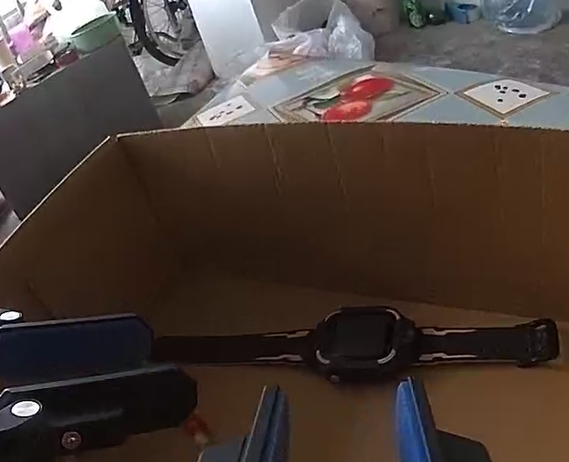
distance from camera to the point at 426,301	29 centimetres.
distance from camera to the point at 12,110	141 centimetres.
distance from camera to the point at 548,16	169 centimetres.
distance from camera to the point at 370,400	26 centimetres.
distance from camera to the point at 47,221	28 centimetres.
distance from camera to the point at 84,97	149 centimetres.
